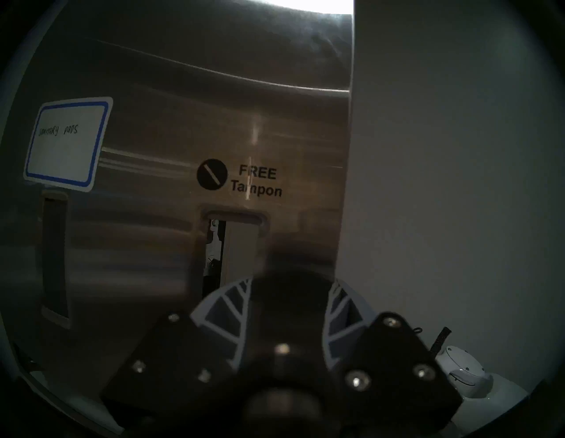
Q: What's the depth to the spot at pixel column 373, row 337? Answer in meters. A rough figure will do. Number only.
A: 0.07
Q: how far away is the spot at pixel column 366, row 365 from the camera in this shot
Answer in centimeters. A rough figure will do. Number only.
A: 5
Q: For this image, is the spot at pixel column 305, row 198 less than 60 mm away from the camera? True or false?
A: False
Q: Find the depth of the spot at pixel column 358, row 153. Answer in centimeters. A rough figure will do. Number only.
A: 49
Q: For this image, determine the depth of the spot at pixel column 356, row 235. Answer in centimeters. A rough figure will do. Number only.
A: 48
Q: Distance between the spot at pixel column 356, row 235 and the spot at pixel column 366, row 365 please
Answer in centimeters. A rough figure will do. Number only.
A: 45
